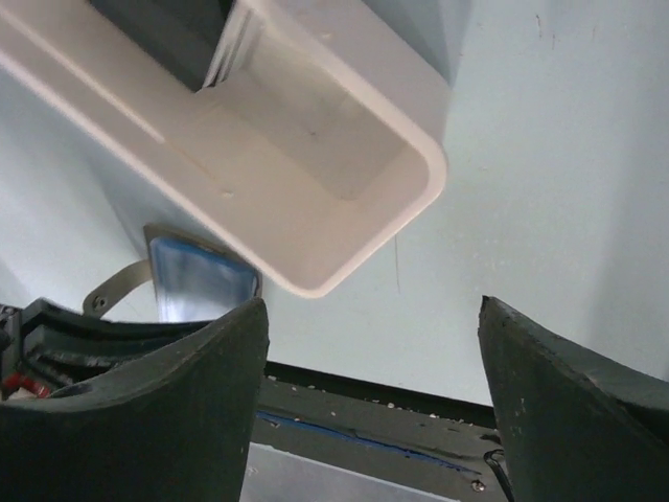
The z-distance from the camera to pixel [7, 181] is 346 millimeters.
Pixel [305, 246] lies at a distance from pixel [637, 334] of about 168 millimeters.
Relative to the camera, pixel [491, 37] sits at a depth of 157 millimeters.
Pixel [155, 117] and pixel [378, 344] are 187 millimeters apart.
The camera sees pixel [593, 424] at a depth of 69 millimeters.
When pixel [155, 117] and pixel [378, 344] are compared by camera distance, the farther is pixel [378, 344].
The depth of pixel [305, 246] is 201 millimeters.
